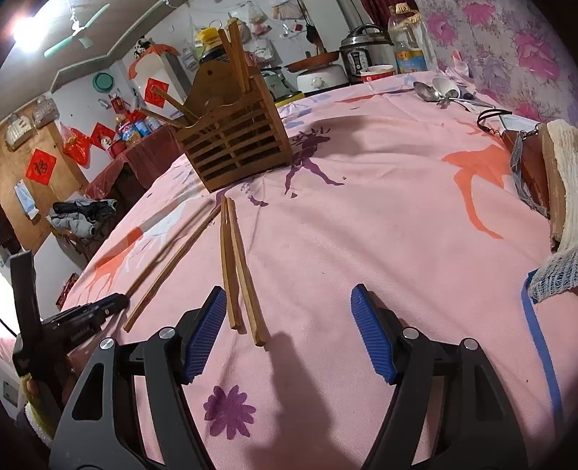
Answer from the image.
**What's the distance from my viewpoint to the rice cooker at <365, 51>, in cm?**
62.2 centimetres

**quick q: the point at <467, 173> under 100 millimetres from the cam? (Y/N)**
N

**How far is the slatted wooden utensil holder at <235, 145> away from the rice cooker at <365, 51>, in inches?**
30.3 inches

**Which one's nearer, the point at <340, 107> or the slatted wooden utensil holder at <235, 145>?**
the slatted wooden utensil holder at <235, 145>

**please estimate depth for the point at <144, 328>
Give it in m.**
0.170 metres

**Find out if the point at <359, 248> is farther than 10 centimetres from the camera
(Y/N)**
Y

